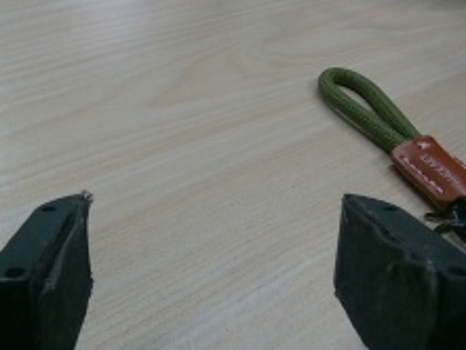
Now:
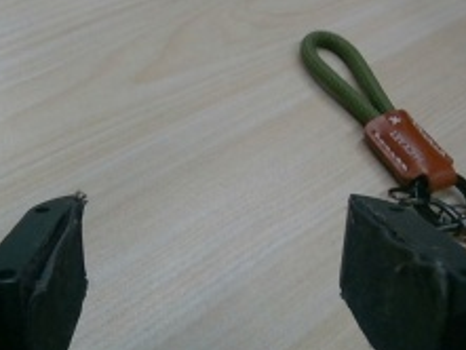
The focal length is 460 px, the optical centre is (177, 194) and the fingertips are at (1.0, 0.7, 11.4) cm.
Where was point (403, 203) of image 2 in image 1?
[443, 226]
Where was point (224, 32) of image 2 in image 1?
[240, 68]
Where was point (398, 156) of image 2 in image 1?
[431, 179]
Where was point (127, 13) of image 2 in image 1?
[142, 49]
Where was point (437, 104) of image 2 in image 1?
[464, 138]
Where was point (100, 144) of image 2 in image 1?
[110, 159]
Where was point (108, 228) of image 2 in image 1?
[115, 240]
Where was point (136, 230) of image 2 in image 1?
[145, 244]
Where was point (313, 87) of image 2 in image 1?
[333, 118]
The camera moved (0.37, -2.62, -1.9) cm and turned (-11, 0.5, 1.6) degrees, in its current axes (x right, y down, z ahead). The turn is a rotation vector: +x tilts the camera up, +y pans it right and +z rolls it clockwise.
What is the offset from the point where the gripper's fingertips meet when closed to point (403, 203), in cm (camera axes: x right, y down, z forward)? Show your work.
In image 1: (443, 226)
Lens distortion: small
With the camera's turn undone = (443, 226) rotated by (11, -0.5, -1.6) degrees = (439, 130)
Parallax in y = 130 - 203 = -73 px
Pixels from centre = 130 - 194 = -64 px
Depth = (focal length × move down - pixels from centre × move ahead) / parallax = (460 × (-2.62) - (-64) × (-1.9)) / (-73) = (-1205.2 - 121.6) / (-73) = -1326.8 / (-73) = 18.2 cm
Right of the camera = (x - centre x) × depth / focal length = (403 - 177) × 18.2 / 460 = 8.9 cm
Down from the camera = (y - centre y) × depth / focal length = (203 - 194) × 18.2 / 460 = 0.4 cm
From the fingertips = (right, down, depth) - fingertips = (8.9, 0.4, 18.2) - (1.0, 0.7, 11.4) = (7.9, -0.3, 6.8) cm
Would closing now pinch that exact spot? no
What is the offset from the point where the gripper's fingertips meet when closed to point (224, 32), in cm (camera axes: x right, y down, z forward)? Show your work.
In image 1: (240, 68)
Lens distortion: small
With the camera's turn undone = (240, 68) rotated by (11, -0.5, -1.6) degrees = (235, -35)
Parallax in y = -35 - 32 = -67 px
Pixels from centre = -35 - 194 = -229 px
Depth = (focal length × move down - pixels from centre × move ahead) / parallax = (460 × (-2.62) - (-229) × (-1.9)) / (-67) = (-1205.2 - 435.1) / (-67) = -1640.3 / (-67) = 24.5 cm
Right of the camera = (x - centre x) × depth / focal length = (224 - 177) × 24.5 / 460 = 2.5 cm
Down from the camera = (y - centre y) × depth / focal length = (32 - 194) × 24.5 / 460 = -8.6 cm
From the fingertips = (right, down, depth) - fingertips = (2.5, -8.6, 24.5) - (1.0, 0.7, 11.4) = (1.5, -9.3, 13.1) cm
Would closing now pinch that exact spot? no
